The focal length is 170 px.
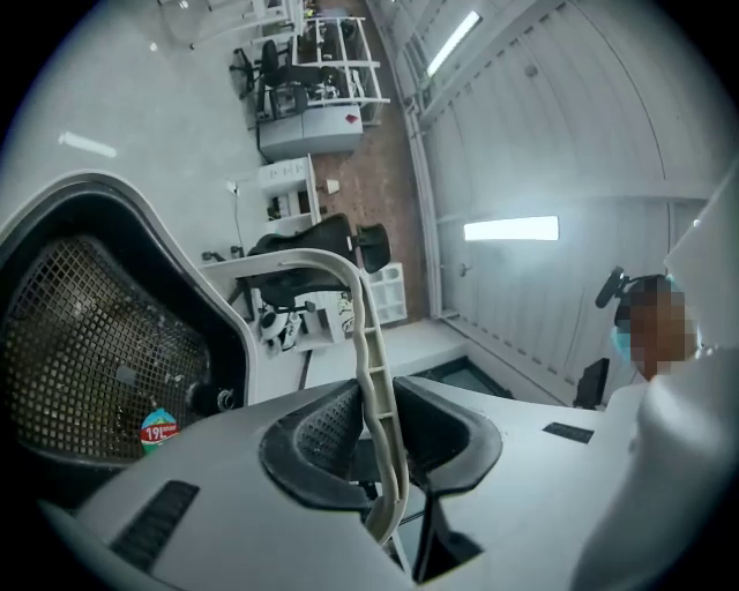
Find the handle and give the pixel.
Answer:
[373,371]

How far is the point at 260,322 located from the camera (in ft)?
4.93

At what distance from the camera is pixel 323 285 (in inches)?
40.74

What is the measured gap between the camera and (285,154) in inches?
81.07

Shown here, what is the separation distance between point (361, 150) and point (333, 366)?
352.7 cm

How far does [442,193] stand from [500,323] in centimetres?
226.5

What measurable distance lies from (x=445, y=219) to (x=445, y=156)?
105.4 centimetres

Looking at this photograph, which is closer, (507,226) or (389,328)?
(507,226)

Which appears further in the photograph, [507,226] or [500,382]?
[500,382]

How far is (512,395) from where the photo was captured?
1630mm

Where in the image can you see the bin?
(104, 336)

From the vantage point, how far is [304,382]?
2.20m

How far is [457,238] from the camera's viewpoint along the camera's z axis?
2587 mm

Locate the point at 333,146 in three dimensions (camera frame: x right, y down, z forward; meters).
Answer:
(-0.596, -2.257, 2.155)

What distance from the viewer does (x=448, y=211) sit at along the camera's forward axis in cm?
263.1

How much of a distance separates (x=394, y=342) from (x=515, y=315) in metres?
1.83

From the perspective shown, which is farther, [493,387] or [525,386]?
[493,387]

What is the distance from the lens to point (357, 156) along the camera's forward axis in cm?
248.1

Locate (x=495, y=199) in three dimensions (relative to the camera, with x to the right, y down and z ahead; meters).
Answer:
(1.488, -1.150, 1.699)
